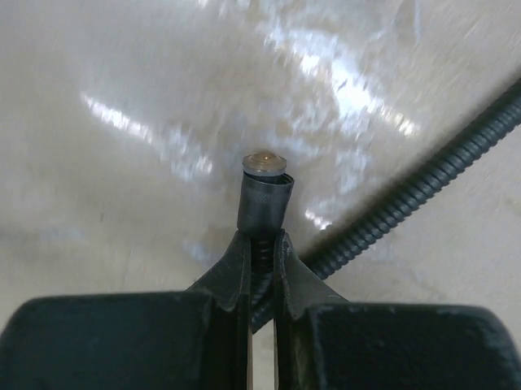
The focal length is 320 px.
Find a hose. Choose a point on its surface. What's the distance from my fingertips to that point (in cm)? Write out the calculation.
Where the fingertips would meet: pixel (263, 238), depth ≈ 14.9 cm
Hose: pixel (500, 118), depth ≈ 13.4 cm
Forward = object depth - fingertip depth = 13.4 - 14.9 = -1.5 cm
Right of the fingertips ≈ 10.0 cm
Down from the fingertips ≈ -5.3 cm
Straight-line distance = √(forward² + right² + down²) = √((-1.5)² + 10.0² + (-5.3)²) = 11.4 cm
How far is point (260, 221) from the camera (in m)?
0.14
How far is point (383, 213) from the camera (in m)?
0.15
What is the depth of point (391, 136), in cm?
14.1
